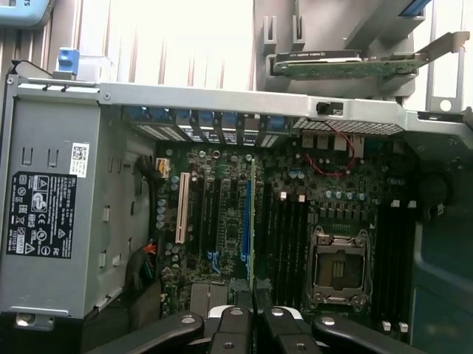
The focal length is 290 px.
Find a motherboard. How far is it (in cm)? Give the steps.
Pixel: (312, 195)
Edge pixels: (156, 225), (378, 225)
Apparent span = 378 - 156 = 222 px
Physical span ~ 27.5 cm
Depth = focal length * physical span / apparent span = 290 * 27.5 / 222 = 35.9 cm
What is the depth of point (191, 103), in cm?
21.6
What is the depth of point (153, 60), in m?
0.389
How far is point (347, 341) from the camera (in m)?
0.082
